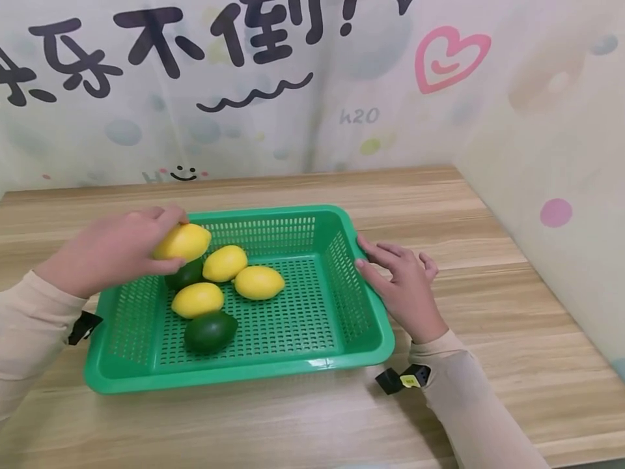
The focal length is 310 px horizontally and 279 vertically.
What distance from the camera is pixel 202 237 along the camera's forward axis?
1.292 feet

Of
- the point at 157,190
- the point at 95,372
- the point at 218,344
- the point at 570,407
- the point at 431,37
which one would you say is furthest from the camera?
the point at 157,190

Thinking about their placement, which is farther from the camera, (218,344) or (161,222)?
(218,344)

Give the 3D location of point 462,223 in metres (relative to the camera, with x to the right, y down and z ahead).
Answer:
(0.297, -0.024, 0.665)

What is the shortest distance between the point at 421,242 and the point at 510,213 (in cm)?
18.4

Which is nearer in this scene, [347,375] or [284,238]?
[347,375]

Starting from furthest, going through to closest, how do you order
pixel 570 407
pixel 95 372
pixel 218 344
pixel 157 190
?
pixel 157 190
pixel 570 407
pixel 218 344
pixel 95 372

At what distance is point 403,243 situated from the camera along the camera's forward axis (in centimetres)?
60.8

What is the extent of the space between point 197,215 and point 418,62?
0.48m

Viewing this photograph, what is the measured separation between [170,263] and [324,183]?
1.489ft

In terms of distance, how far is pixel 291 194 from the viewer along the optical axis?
677 mm

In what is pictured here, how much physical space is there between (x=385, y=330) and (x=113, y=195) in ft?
1.95

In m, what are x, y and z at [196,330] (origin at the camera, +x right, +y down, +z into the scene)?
(-0.156, 0.143, 0.403)

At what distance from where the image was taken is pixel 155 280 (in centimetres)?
47.2

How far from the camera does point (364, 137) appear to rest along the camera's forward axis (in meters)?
0.67

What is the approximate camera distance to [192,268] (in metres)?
0.47

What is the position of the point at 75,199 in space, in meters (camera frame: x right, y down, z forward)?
(-0.485, -0.079, 0.584)

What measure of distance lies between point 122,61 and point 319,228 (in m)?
0.41

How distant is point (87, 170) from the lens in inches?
22.63

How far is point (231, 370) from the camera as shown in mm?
329

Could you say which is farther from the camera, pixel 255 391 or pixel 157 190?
pixel 157 190

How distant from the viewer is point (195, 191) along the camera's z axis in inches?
25.56

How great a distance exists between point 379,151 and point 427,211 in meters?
0.18
